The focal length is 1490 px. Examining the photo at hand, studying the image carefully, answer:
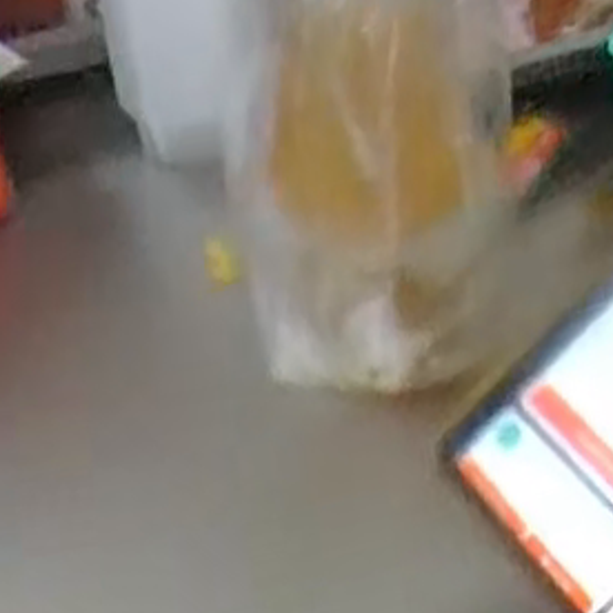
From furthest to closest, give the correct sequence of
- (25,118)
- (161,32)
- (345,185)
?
(25,118) → (161,32) → (345,185)

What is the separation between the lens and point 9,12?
0.843 m

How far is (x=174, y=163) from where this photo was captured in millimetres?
762

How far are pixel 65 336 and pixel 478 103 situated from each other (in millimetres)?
373

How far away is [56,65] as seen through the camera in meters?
0.784

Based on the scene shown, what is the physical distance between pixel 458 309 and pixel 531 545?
0.138m

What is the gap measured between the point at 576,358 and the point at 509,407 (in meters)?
0.029

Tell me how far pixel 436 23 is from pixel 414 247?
0.096 metres

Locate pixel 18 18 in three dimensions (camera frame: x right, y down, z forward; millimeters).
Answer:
(-163, -163, 846)

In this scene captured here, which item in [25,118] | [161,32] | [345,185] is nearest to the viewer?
[345,185]

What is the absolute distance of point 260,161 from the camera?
0.573 meters

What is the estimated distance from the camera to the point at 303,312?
612 millimetres

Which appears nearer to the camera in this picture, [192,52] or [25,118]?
[192,52]

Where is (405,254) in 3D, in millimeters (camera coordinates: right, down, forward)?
(38, -20, 567)

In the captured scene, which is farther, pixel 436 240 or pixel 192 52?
pixel 192 52

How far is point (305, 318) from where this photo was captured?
2.025 ft

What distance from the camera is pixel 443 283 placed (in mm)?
587

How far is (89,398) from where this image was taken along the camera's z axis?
33.91 inches

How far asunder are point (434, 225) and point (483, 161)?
3.1cm

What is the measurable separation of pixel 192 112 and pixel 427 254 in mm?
210

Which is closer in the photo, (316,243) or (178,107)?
(316,243)

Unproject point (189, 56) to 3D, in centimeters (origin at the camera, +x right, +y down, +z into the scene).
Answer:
(-5.6, -12.0, 71.8)

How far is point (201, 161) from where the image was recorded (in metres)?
0.759
